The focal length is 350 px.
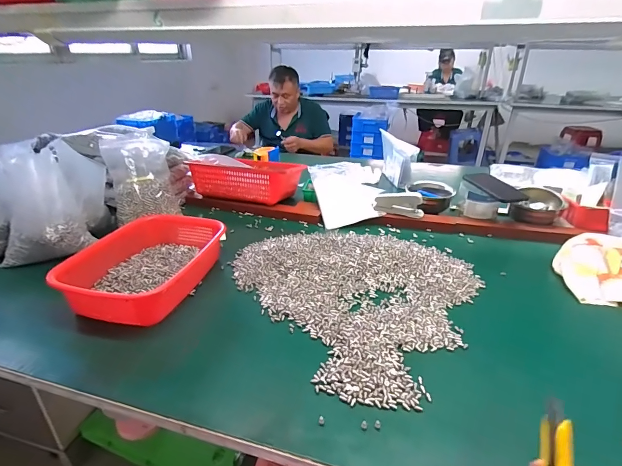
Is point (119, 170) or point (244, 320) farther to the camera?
point (119, 170)

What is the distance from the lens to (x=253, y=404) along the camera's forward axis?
1.459 ft

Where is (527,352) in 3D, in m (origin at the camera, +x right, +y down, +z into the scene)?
(0.319, 0.176, 0.530)

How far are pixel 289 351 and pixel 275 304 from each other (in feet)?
0.34

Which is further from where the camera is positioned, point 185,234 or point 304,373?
point 185,234

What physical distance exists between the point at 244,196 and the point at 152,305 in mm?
484

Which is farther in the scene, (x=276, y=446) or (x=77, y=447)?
(x=77, y=447)

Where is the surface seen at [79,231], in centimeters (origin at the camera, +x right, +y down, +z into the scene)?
(-50.1, -0.4, 75.5)

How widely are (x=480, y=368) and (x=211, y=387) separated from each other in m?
0.36

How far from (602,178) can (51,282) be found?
4.202ft

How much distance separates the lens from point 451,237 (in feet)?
2.78

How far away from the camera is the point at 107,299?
0.52 m

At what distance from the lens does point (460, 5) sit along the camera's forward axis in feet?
1.83

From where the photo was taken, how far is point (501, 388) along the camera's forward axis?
0.46 meters

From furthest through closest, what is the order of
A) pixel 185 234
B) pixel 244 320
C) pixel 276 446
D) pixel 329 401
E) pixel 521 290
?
pixel 185 234, pixel 521 290, pixel 244 320, pixel 329 401, pixel 276 446

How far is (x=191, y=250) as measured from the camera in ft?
2.47

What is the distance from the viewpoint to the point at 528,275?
2.318 feet

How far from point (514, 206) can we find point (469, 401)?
0.62 m

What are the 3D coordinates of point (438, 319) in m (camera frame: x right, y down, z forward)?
(0.204, 0.139, 0.573)

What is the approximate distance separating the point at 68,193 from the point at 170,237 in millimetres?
223

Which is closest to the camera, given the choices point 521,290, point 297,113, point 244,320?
point 244,320

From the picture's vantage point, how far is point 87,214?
0.78 metres

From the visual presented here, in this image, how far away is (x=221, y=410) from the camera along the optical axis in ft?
1.42
